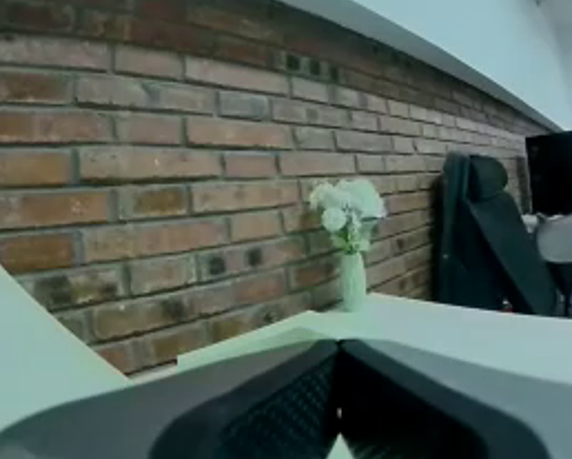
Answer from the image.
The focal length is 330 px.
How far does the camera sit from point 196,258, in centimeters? About 56.7cm.
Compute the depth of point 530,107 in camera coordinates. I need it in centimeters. About 150.1cm.
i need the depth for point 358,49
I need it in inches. About 32.0in.
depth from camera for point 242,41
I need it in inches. About 23.8in.
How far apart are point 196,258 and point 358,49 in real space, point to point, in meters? About 0.685m.
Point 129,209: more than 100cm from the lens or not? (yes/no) No.
